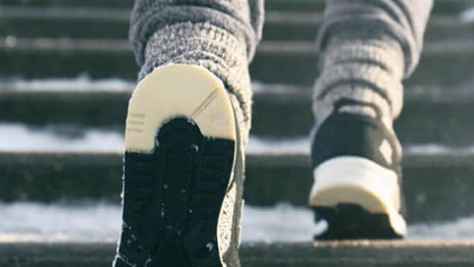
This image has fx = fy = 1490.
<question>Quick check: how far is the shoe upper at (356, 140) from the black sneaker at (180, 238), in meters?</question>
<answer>0.33 metres</answer>
